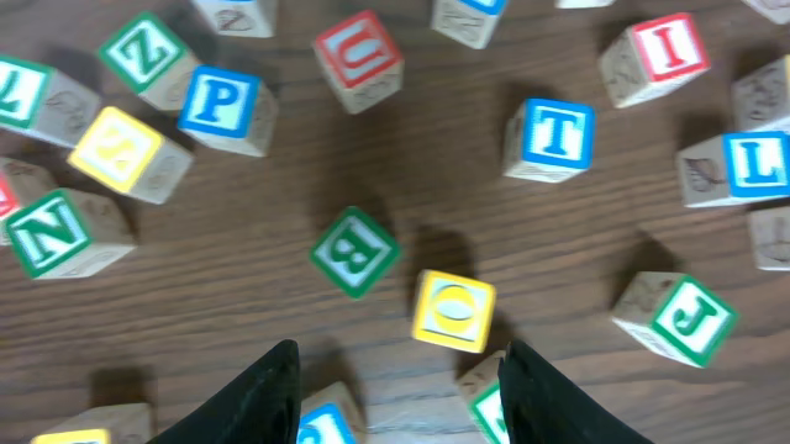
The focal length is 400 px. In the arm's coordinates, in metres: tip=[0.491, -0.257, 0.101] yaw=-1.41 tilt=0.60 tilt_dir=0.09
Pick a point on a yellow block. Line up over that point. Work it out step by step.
Yellow block: pixel (457, 331)
Where the gripper would land: (385, 320)
Error right in the picture ≈ 0.029 m
Error up in the picture ≈ -0.001 m
Picture right, in the arm's axes = (cos(yaw), sin(yaw)) = (cos(-1.41), sin(-1.41)) = (0.160, -0.987)
Picture up, in the arm's axes = (-sin(yaw), cos(yaw)) = (0.987, 0.160)
Move = error right × picture right + error up × picture up = 0.029 × (0.160, -0.987) + (-0.001) × (0.987, 0.160) = (0.004, -0.029) m
Target = tip + move = (0.491, -0.257) + (0.004, -0.029) = (0.495, -0.286) m
Length of the move = √(0.004² + (-0.029)²) = 0.029 m
Lined up before the move (within 0.02 m)? 0.029 ≥ 0.02, so no
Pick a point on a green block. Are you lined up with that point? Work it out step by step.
Green block: pixel (354, 253)
Where the gripper would land: (385, 320)
Error right in the picture ≈ -0.013 m
Error up in the picture ≈ 0.031 m
Picture right, in the arm's axes = (cos(yaw), sin(yaw)) = (cos(-1.41), sin(-1.41)) = (0.160, -0.987)
Picture up, in the arm's axes = (-sin(yaw), cos(yaw)) = (0.987, 0.160)
Move = error right × picture right + error up × picture up = -0.013 × (0.160, -0.987) + 0.031 × (0.987, 0.160) = (0.029, 0.018) m
Target = tip + move = (0.491, -0.257) + (0.029, 0.018) = (0.520, -0.239) m
Length of the move = √(0.029² + 0.018²) = 0.034 m
Lined up (within 0.02 m)? 0.034 ≥ 0.02, so no
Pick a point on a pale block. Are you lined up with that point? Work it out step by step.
Pale block: pixel (464, 20)
Where the gripper would land: (385, 320)
Error right in the picture ≈ 0.037 m
Error up in the picture ≈ 0.145 m
Picture right, in the arm's axes = (cos(yaw), sin(yaw)) = (cos(-1.41), sin(-1.41)) = (0.160, -0.987)
Picture up, in the arm's axes = (-sin(yaw), cos(yaw)) = (0.987, 0.160)
Move = error right × picture right + error up × picture up = 0.037 × (0.160, -0.987) + 0.145 × (0.987, 0.160) = (0.149, -0.013) m
Target = tip + move = (0.491, -0.257) + (0.149, -0.013) = (0.640, -0.270) m
Length of the move = √(0.149² + (-0.013)²) = 0.150 m
Lined up (within 0.02 m)? 0.150 ≥ 0.02, so no
